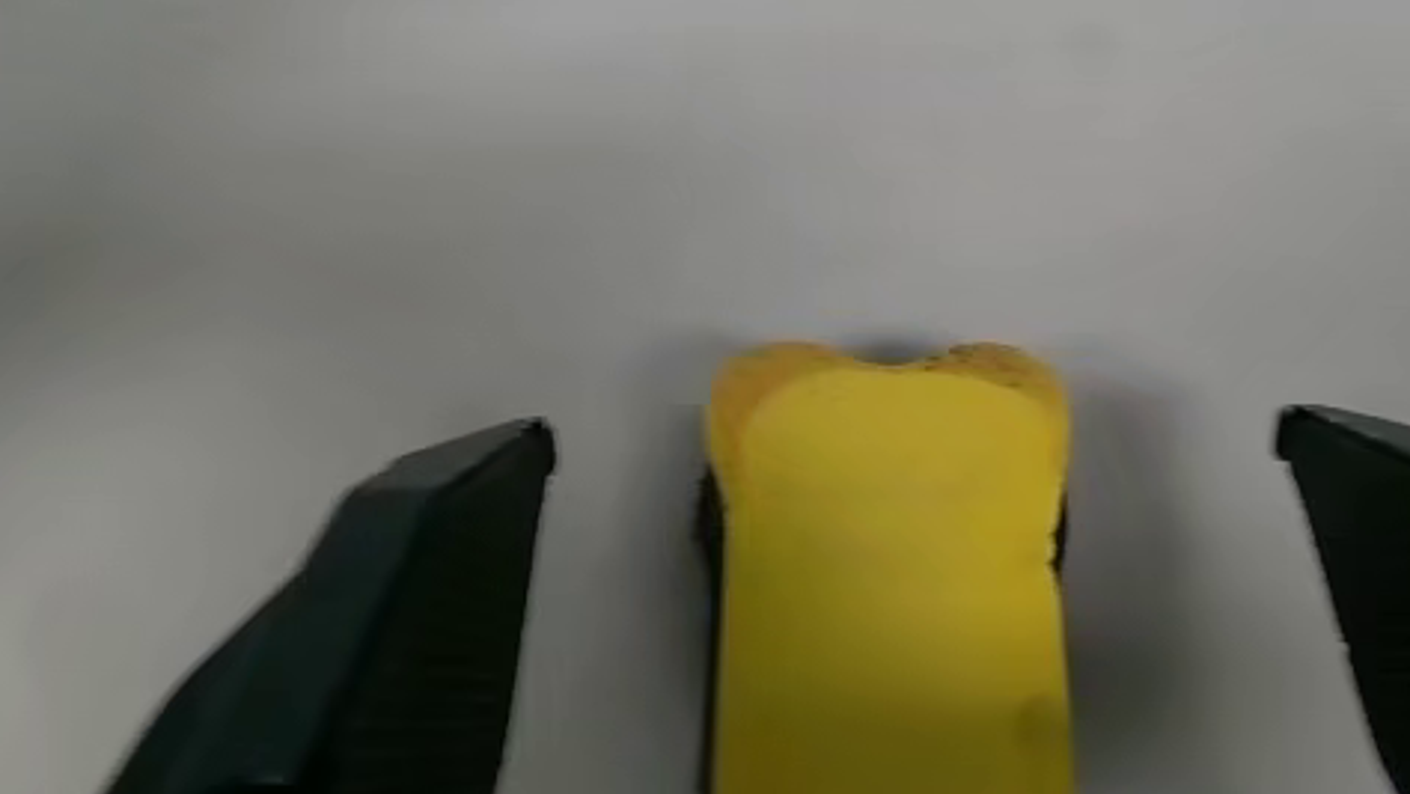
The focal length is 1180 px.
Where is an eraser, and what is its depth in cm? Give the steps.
Location: (887, 658)
Edges: (709, 706), (1069, 706)
Span in the image = 1069 - 709 = 360 px
Real span ~ 3.2 cm
Depth = focal length * real span / span in the image = 1180 * 3.2 / 360 = 10.5 cm
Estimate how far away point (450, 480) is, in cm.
8.1
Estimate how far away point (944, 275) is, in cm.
13.7
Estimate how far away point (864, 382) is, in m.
0.113
